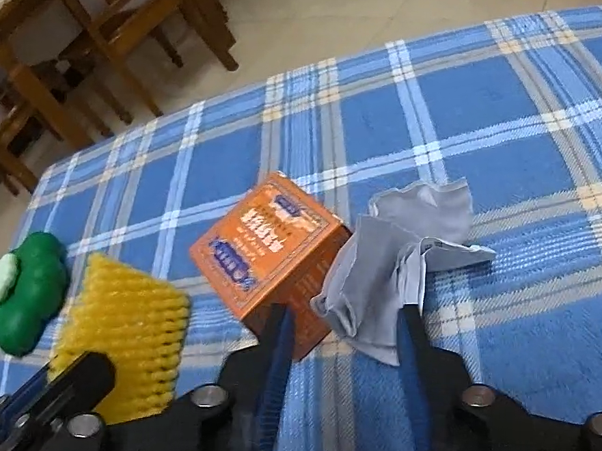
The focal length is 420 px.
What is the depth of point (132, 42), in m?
1.103
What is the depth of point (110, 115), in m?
1.643
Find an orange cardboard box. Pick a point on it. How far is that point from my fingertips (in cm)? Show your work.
Where the fingertips would meet: at (352, 323), depth ≈ 12.9 cm
Orange cardboard box: at (272, 249), depth ≈ 13.9 cm
Forward = object depth − fingertip depth = 13.9 − 12.9 = 1.0 cm
Right of the fingertips ≈ -2.6 cm
Down from the fingertips ≈ -2.2 cm
Total distance = √(forward² + right² + down²) = √(1.0² + (-2.6)² + (-2.2)²) = 3.5 cm
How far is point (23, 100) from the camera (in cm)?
117.4
